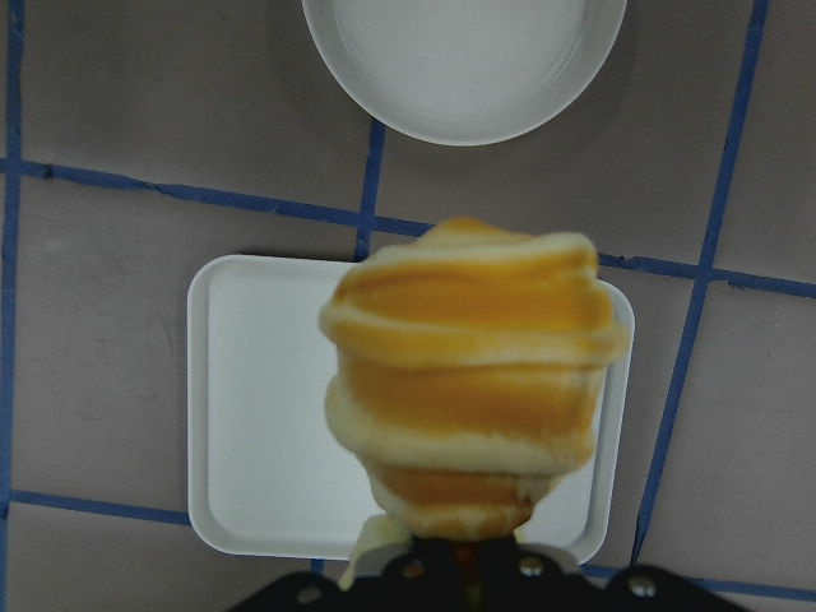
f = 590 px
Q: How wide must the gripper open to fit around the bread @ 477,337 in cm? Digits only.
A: 6
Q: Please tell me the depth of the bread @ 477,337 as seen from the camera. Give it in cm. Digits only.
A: 11
